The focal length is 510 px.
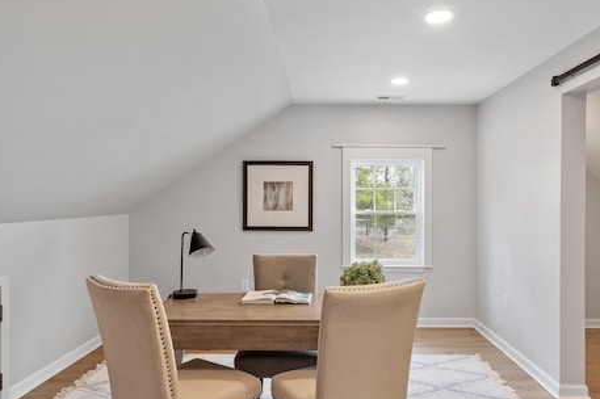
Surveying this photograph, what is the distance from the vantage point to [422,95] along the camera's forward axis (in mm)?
4680

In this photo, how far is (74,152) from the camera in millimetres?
2657

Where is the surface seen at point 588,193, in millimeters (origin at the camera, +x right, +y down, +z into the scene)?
(2874, -58, 4924)

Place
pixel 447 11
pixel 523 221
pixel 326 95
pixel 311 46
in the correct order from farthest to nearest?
pixel 326 95, pixel 523 221, pixel 311 46, pixel 447 11

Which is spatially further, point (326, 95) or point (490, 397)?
point (326, 95)

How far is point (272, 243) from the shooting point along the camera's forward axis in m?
5.20

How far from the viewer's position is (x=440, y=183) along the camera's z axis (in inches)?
203

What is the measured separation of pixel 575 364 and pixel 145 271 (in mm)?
3902

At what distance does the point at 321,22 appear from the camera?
9.19 feet

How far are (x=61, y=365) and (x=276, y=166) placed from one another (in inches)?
99.9

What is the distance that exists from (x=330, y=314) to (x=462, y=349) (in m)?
2.81

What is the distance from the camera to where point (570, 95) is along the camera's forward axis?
3.26 meters

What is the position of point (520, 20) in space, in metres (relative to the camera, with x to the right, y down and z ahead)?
(1.21, -0.98, 2.71)

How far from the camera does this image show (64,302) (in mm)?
3995

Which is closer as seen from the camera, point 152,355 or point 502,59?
point 152,355

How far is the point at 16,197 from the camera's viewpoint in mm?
2762

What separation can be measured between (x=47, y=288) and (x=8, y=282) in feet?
1.55

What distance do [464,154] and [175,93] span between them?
129 inches

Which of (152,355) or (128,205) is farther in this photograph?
(128,205)

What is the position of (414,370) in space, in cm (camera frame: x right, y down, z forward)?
(86, 128, 381)

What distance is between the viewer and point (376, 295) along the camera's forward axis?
2005mm

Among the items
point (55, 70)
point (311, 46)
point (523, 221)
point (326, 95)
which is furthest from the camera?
point (326, 95)

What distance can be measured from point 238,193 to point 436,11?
3.08 meters
